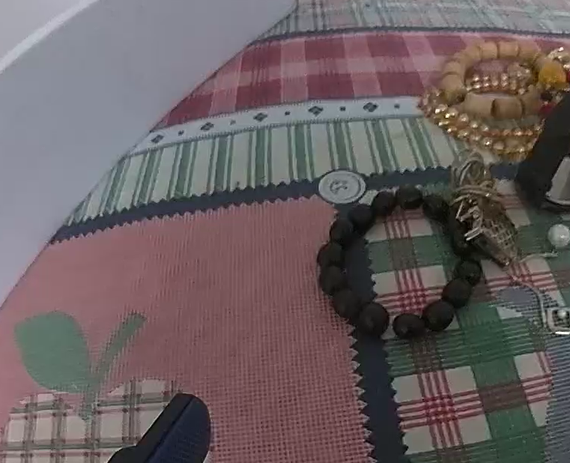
Input: Need to know the nearer one: the spot at pixel <191, 440> or the spot at pixel <528, 181>.
Output: Between the spot at pixel <191, 440> and the spot at pixel <528, 181>, the one closer to the camera is the spot at pixel <191, 440>.
Input: Estimate the camera's range to the spot at pixel <372, 250>.
Output: Measured from the camera, the spot at pixel <372, 250> is 20.3 cm away.
Input: Tell me how far it is between the spot at pixel <381, 260> and the spot at pixel <372, 250>.
Output: Straight-line distance, the spot at pixel <381, 260> to the spot at pixel <372, 250>: 0.7 cm.
Input: Estimate, in the real 3D scene, the distance from the spot at pixel <191, 440> to the spot at pixel <390, 289>.
Output: From the spot at pixel <191, 440> to the spot at pixel <390, 289> it is 11.5 cm.
